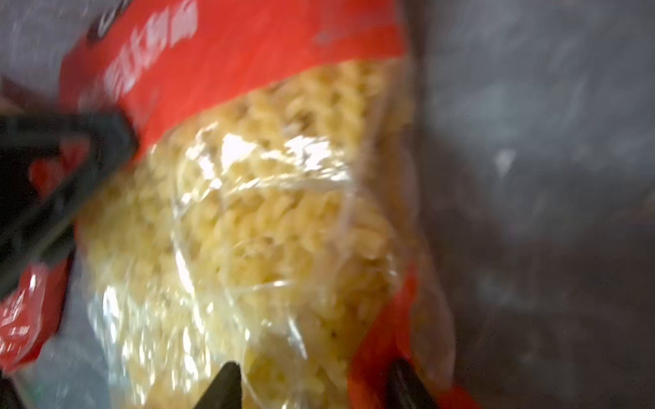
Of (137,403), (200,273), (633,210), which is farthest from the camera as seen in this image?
(137,403)

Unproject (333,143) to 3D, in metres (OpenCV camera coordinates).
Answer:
(0.001, -0.016, 0.090)

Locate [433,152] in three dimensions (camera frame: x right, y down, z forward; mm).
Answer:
(34, -16, 110)

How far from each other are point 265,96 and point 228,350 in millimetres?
72

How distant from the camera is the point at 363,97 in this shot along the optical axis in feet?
0.293

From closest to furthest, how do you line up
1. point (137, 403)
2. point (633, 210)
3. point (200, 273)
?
point (633, 210), point (200, 273), point (137, 403)

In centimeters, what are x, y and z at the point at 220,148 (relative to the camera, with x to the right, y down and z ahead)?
(-3.4, -1.7, 10.1)

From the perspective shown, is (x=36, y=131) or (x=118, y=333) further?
(x=118, y=333)

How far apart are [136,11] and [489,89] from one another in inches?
4.96

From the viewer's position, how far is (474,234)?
104mm

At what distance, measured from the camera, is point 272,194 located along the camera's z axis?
0.313 ft

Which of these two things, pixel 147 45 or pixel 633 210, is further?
pixel 147 45

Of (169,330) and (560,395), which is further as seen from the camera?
(169,330)

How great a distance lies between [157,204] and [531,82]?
128 mm

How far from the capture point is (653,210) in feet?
0.278

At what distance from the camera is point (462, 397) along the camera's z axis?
102 millimetres

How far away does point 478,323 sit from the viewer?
10.3 centimetres

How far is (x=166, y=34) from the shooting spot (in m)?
0.107

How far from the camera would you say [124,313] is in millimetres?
133

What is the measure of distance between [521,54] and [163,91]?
0.373 feet

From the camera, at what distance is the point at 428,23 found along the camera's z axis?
11.0 cm

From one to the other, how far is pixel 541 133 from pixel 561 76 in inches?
0.60
